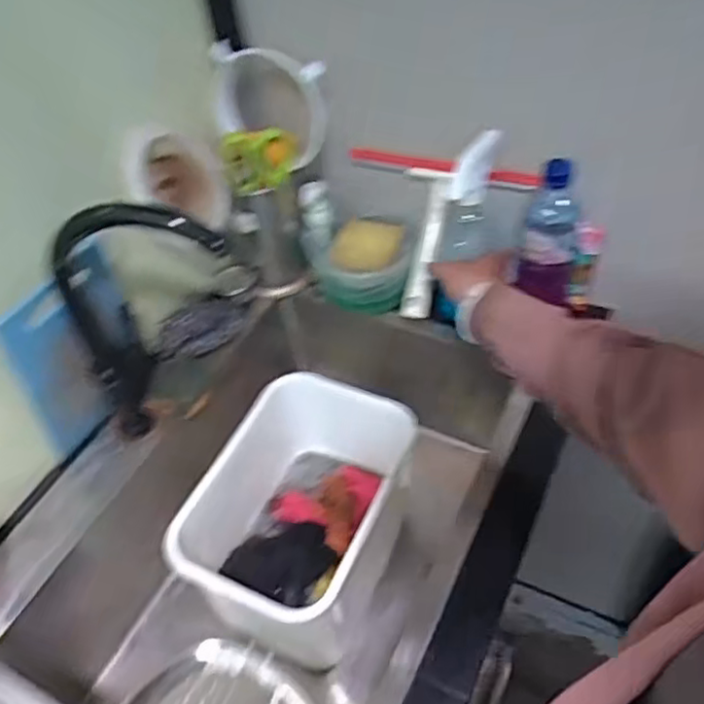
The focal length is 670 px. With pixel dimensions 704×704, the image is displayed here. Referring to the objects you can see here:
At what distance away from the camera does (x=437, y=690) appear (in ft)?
1.976

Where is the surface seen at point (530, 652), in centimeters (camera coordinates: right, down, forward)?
(34.2, 57.7, 129.3)

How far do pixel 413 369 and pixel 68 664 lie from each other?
56.1cm

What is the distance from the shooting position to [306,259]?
93.3 cm

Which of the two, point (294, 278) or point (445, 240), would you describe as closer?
point (445, 240)

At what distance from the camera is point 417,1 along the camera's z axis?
597 millimetres

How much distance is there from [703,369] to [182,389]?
1.992 ft

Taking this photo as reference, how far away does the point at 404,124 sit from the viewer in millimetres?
955

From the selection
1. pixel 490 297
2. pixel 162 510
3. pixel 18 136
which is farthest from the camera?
pixel 162 510

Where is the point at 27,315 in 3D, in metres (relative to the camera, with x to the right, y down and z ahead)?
(-0.303, -0.034, 0.630)

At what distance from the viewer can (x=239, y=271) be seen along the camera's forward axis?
90.4 centimetres

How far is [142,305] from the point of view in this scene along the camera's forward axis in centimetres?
83.1

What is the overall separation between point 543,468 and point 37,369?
564mm

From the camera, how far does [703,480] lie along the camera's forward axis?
429mm

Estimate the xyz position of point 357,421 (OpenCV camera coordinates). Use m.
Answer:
(0.007, 0.088, 0.851)

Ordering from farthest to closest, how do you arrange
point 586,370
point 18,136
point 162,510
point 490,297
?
1. point 162,510
2. point 18,136
3. point 490,297
4. point 586,370

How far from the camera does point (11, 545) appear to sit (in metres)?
0.719

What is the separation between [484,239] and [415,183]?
120mm

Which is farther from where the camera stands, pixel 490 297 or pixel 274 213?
pixel 274 213

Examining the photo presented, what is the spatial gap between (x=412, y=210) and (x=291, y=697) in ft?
2.005

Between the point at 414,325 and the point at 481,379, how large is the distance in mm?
122

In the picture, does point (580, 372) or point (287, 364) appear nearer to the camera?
point (580, 372)

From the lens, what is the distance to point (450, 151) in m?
1.057
